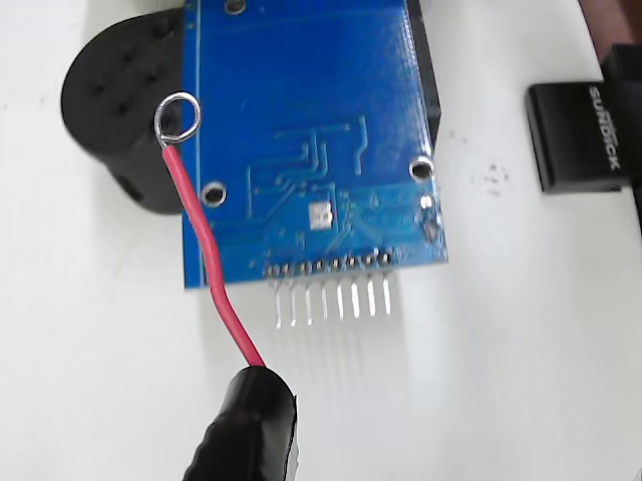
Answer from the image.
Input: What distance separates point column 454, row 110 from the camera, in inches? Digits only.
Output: 12.7
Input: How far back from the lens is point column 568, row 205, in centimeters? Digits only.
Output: 30.6
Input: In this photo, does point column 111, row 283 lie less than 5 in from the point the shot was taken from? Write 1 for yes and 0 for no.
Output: 0
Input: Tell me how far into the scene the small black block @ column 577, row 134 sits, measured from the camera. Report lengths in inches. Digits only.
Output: 11.9
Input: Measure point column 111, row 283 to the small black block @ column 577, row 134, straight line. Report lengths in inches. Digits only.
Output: 9.0
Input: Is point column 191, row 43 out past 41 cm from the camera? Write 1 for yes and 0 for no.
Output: 0
